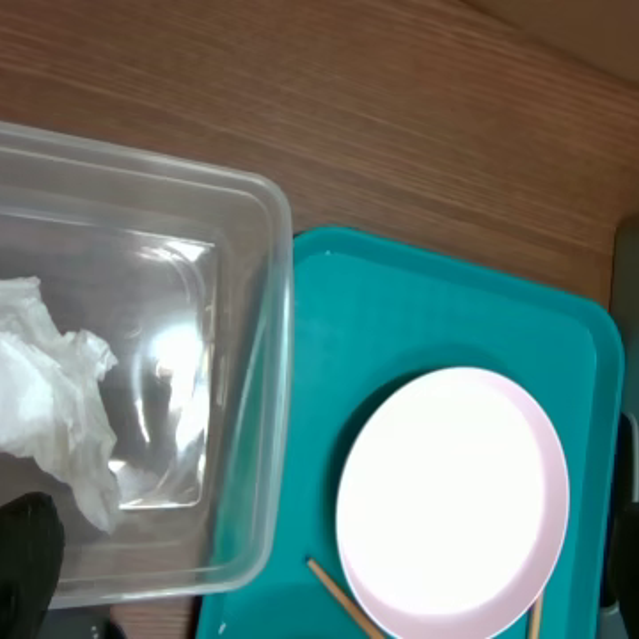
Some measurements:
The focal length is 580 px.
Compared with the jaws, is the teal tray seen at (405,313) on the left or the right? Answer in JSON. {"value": "right"}
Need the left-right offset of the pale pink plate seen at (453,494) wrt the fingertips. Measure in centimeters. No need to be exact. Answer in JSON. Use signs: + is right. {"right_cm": 8}
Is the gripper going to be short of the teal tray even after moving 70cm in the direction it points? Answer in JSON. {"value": false}
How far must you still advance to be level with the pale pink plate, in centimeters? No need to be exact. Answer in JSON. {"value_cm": 24}
